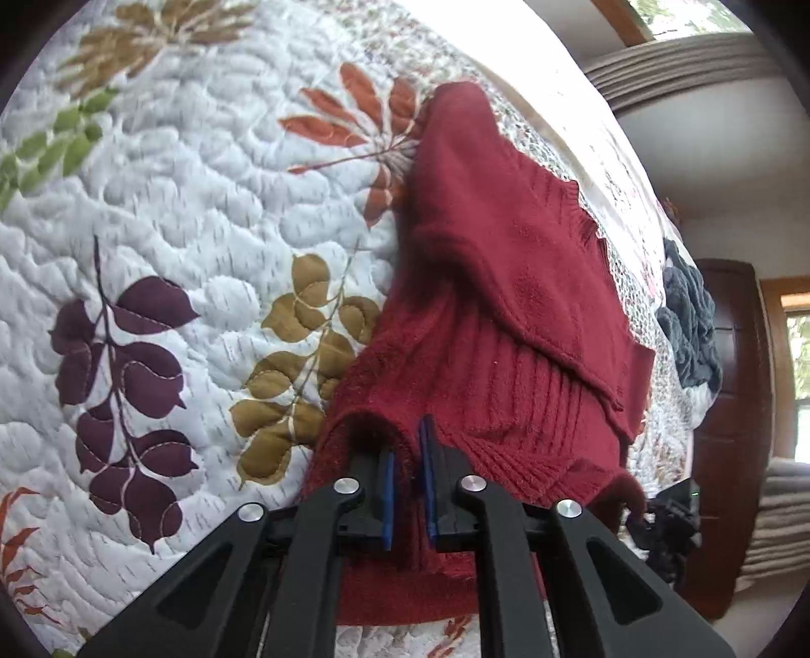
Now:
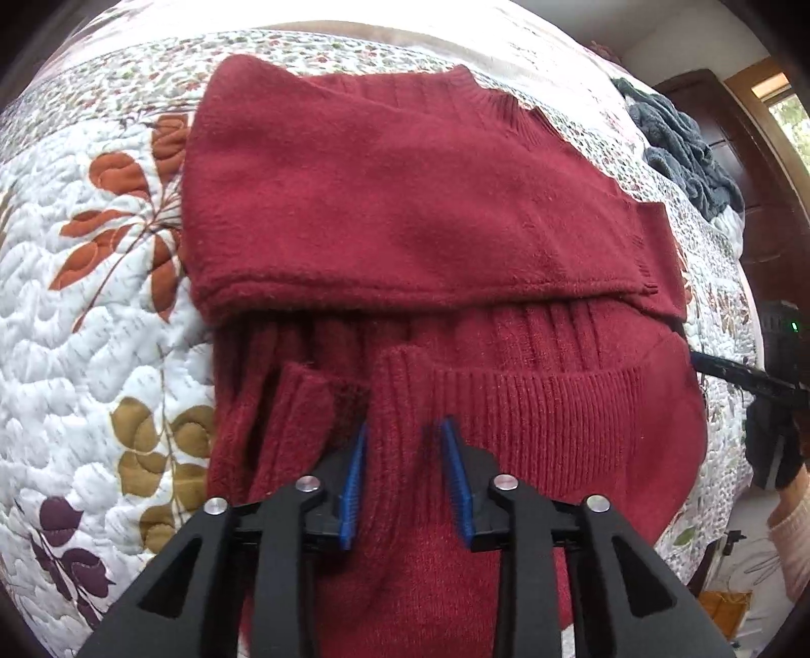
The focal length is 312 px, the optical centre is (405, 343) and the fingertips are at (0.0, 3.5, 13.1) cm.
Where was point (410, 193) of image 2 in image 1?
[526, 257]
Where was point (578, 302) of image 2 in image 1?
[577, 383]
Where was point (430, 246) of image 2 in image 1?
[526, 296]
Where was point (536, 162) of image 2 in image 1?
[590, 279]
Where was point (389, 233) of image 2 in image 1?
[511, 274]
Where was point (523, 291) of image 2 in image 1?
[559, 354]
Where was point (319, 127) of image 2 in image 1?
[500, 180]
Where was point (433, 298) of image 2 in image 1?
[520, 327]
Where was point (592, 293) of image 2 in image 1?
[589, 381]
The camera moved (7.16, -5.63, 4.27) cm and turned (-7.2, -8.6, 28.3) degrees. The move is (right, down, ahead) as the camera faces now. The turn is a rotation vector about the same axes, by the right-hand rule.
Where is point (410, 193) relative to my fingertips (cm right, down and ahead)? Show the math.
In image 1: (526, 257)
Lens distortion: too large to triangulate
Estimated depth ≈ 15.1 cm
Right of the camera ≈ 0.3 cm
Down from the camera ≈ -7.9 cm
Offset = (right, down, depth) − fingertips = (0.3, -7.9, 15.1) − (0.0, 3.5, 13.1) = (0.3, -11.4, 2.0) cm
Would the fingertips close on that exact spot? no
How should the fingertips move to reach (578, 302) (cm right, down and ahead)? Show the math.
In image 1: (577, 383)
Lens distortion: too large to triangulate
Estimated depth ≈ 18.8 cm
Right of the camera ≈ 11.8 cm
Down from the camera ≈ -2.8 cm
Offset = (right, down, depth) − fingertips = (11.8, -2.8, 18.8) − (0.0, 3.5, 13.1) = (11.8, -6.3, 5.7) cm
Would the fingertips close on that exact spot? no
